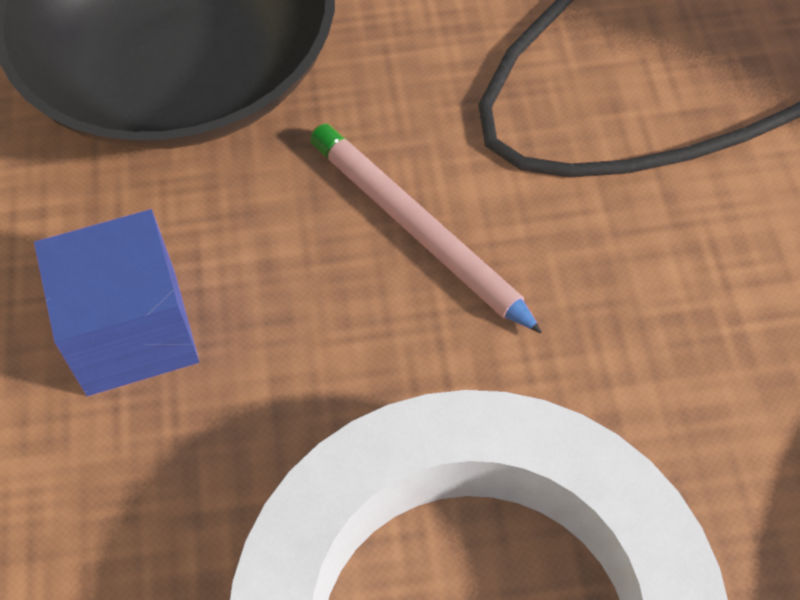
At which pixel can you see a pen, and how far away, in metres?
(423,227), 0.336 metres

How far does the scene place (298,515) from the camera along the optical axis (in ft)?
0.905

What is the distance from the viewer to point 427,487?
29.2 cm

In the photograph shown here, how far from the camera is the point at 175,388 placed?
320mm

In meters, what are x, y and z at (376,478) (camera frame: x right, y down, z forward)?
(-0.006, 0.043, 0.280)

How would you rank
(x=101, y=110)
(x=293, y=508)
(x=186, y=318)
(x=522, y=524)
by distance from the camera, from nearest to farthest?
(x=293, y=508) → (x=522, y=524) → (x=186, y=318) → (x=101, y=110)

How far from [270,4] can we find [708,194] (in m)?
0.154

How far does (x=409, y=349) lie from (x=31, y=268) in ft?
0.376

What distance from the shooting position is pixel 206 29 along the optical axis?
1.252ft

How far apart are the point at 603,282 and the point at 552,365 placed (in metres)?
0.031

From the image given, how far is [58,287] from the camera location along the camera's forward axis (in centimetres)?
30.0

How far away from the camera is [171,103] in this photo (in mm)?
366

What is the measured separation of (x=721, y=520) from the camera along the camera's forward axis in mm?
298

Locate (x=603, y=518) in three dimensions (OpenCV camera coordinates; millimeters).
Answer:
(48, 52, 274)

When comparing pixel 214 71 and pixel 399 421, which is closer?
pixel 399 421

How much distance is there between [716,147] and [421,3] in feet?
0.363

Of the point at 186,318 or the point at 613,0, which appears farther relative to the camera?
the point at 613,0

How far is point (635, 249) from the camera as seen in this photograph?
340mm
